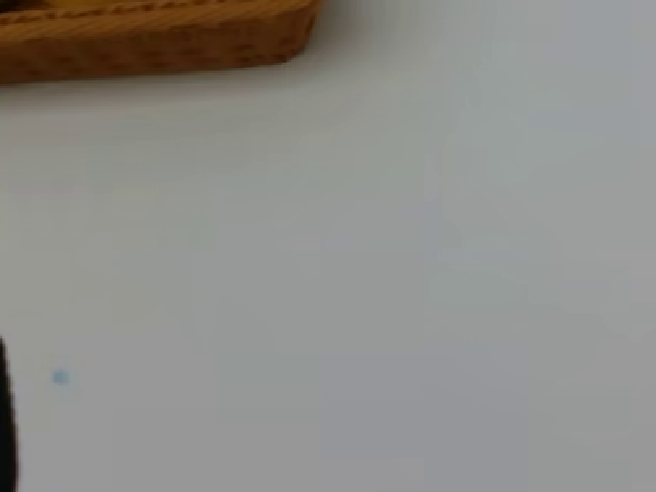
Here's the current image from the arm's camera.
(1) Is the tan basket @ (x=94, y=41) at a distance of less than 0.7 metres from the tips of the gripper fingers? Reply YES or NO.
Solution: YES
